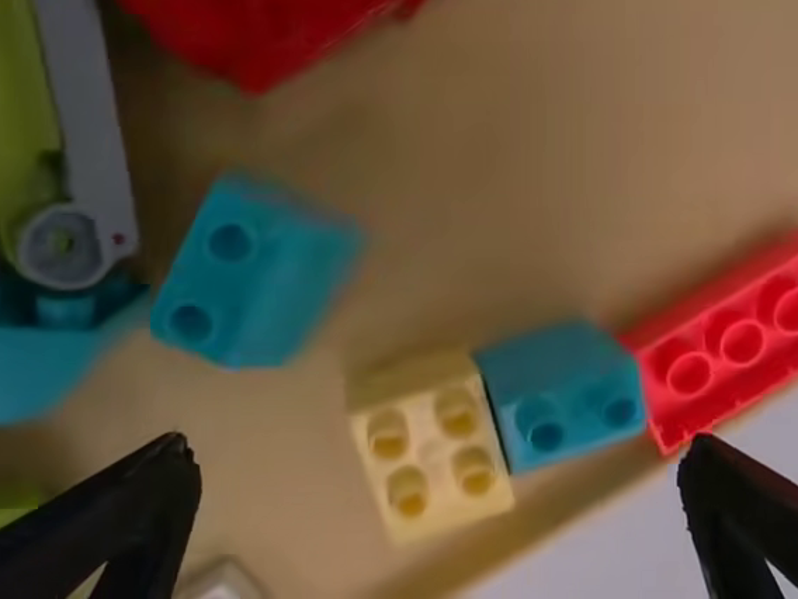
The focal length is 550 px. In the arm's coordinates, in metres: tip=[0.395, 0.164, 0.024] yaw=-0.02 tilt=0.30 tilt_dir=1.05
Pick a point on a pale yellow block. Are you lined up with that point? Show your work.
Pale yellow block: pixel (424, 433)
Going straight down, the gripper lands at: (414, 389)
Gap right in the picture ~ 0.002 m
Gap up in the picture ~ -0.010 m
Picture right, in the arm's axes = (cos(yaw), sin(yaw)) = (cos(-0.02), sin(-0.02)) = (1.000, -0.020)
Picture up, in the arm's axes = (-sin(yaw), cos(yaw)) = (0.020, 1.000)
Move = gap right * picture right + gap up * picture up = 0.002 * (1.000, -0.020) + (-0.010) * (0.020, 1.000) = (0.002, -0.010) m
New position = tip + move = (0.395, 0.164) + (0.002, -0.010) = (0.397, 0.154) m
Distance to move = sqrt(0.002**2 + (-0.010)**2) = 0.010 m
Lined up (within 0.02 m)? 0.010 < 0.02, so yes
